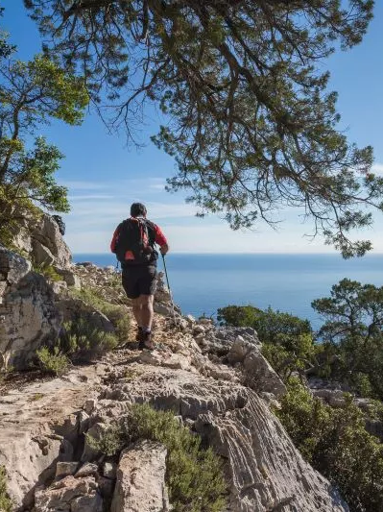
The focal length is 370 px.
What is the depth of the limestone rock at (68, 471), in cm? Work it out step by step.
Edges: (55, 468), (78, 468)
True span: about 23.0 cm
Apparent span = 78 - 55 = 23 px
Depth = focal length * true span / apparent span = 370 * 23.0 / 23 = 370.0 cm
